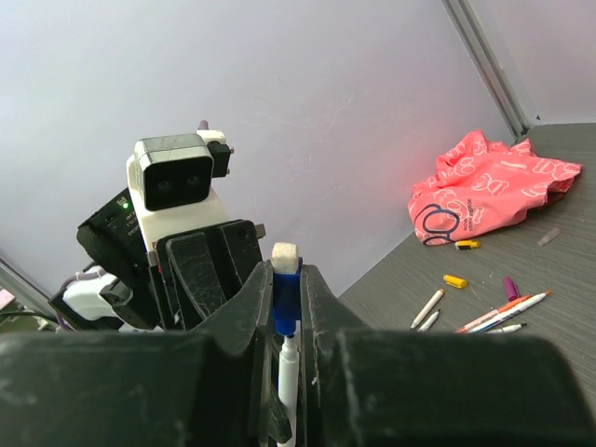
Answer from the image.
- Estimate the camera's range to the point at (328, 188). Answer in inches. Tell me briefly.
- Looks like 31.1 inches.
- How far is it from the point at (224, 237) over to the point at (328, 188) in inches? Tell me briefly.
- Around 23.0 inches.
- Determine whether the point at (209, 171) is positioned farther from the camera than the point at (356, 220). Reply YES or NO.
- NO
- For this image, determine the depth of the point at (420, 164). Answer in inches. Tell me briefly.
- 32.5 inches.
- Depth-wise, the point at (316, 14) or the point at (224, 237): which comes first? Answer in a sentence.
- That would be the point at (224, 237).
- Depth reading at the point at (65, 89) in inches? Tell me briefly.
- Approximately 25.0 inches.
